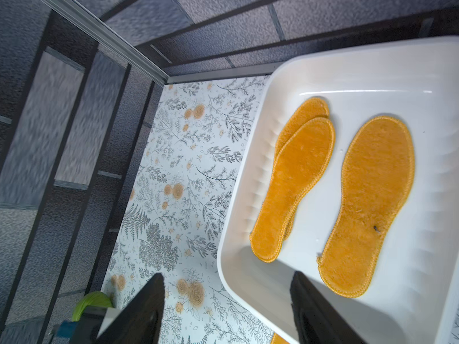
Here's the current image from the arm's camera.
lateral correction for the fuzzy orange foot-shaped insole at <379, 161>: right by 0.206 metres
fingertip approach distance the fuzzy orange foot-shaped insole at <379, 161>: 0.180 metres
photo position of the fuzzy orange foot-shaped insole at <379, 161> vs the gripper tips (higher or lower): higher
